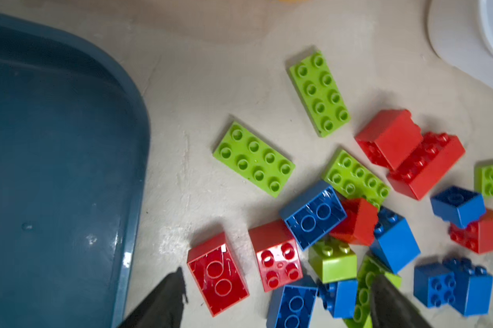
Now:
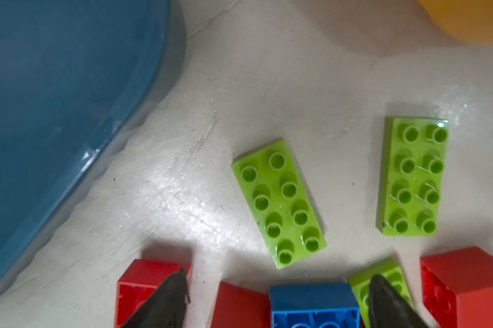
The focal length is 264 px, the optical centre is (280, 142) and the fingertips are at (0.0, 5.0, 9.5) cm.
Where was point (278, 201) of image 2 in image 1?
[252, 158]
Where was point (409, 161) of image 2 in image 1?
[311, 87]
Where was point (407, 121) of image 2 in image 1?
[298, 64]
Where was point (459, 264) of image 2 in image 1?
[374, 126]
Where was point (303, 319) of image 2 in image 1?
[304, 212]
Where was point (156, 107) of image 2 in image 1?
[149, 152]
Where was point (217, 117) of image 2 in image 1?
[187, 134]
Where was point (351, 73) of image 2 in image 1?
[251, 56]
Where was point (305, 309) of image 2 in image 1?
[302, 206]
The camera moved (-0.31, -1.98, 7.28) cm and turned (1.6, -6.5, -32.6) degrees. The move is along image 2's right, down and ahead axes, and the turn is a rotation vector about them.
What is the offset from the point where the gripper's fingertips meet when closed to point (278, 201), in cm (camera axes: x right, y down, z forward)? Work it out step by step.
In image 1: (252, 158)
Lens distortion: small
With the camera's turn undone = (252, 158) rotated by (-1.6, 6.5, 32.6) degrees = (274, 156)
Disparity in y = 156 - 201 = -45 px
Pixels from centre = 156 - 142 = 14 px
Depth = (focal length * move down - pixels from centre * move ahead) / disparity = (264 * (-1.98) - 14 * 7.28) / (-45) = (-522.72 - 101.92) / (-45) = -624.64 / (-45) = 13.9 cm
Right of the camera ~ -0.1 cm
Down from the camera ~ 2.9 cm
Offset = (right, down, depth) - fingertips = (-0.1, 2.9, 13.9) - (0.0, 5.0, 9.5) = (-0.1, -2.1, 4.4) cm
Between the fingers? no
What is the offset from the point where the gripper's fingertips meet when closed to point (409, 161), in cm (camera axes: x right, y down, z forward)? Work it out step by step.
In image 1: (311, 87)
Lens distortion: small
With the camera's turn undone = (311, 87) rotated by (-1.6, 6.5, 32.6) degrees = (364, 127)
Disparity in x = 364 - 409 = -45 px
Pixels from centre = 364 - 280 = 84 px
Depth = (focal length * move right - pixels from centre * move ahead) / disparity = (264 * (-0.31) - 84 * 7.28) / (-45) = (-81.84 - 611.52) / (-45) = -693.36 / (-45) = 15.4 cm
Right of the camera = (x - centre x) * depth / focal length = (409 - 280) * 15.4 / 264 = 7.5 cm
Down from the camera = (y - centre y) * depth / focal length = (161 - 142) * 15.4 / 264 = 1.1 cm
Offset = (right, down, depth) - fingertips = (7.5, 1.1, 15.4) - (0.0, 5.0, 9.5) = (7.5, -3.9, 5.9) cm
Between the fingers? no
